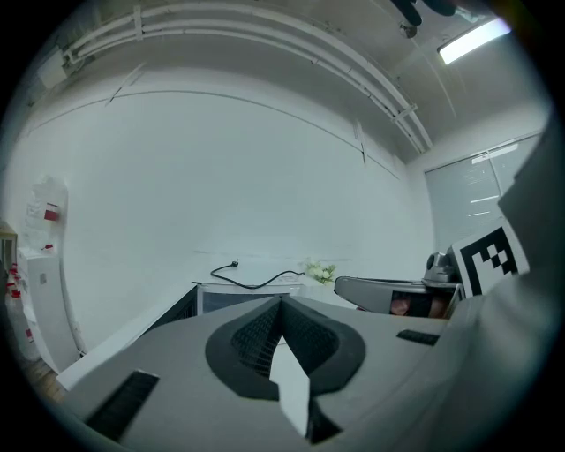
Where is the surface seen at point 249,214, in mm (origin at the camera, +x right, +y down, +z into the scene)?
(-196, -69, 763)

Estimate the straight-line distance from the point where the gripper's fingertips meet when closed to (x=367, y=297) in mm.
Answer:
91

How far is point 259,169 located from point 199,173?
0.380 meters

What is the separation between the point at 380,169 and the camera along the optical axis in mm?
1407

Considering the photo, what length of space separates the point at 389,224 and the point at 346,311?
1.723m

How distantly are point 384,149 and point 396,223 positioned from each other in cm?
118.4

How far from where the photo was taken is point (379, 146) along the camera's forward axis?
1.540 metres

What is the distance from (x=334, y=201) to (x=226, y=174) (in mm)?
806

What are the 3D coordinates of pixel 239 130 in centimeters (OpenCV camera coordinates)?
(-31.1, -69.0, 81.4)

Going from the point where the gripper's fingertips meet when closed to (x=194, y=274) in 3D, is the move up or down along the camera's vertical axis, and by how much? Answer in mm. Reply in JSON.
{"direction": "down", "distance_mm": 203}

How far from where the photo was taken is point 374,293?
0.116 m

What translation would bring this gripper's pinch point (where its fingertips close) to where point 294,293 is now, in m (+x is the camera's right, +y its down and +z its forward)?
(0.035, 0.199, 0.353)

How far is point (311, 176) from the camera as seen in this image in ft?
3.175

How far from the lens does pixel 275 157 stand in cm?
88.2

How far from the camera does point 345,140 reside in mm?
1222

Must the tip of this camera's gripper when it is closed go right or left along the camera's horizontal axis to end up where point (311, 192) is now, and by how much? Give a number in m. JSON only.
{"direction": "right", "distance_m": 0.198}

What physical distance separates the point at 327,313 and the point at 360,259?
3.913 feet

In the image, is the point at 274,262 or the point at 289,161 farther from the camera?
the point at 289,161

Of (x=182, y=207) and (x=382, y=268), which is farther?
(x=382, y=268)

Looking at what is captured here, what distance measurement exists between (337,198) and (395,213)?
3.426ft

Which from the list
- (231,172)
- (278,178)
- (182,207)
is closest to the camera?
(182,207)

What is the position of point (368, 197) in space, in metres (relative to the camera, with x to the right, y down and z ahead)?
(0.870, -0.291, 1.203)

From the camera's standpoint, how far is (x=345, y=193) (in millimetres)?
1077

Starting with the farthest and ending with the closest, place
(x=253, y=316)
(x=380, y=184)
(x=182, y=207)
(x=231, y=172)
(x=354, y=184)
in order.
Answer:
(x=380, y=184) → (x=354, y=184) → (x=231, y=172) → (x=182, y=207) → (x=253, y=316)

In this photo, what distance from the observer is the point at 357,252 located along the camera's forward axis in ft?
3.425

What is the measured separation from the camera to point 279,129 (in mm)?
934

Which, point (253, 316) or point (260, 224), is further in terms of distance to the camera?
point (260, 224)
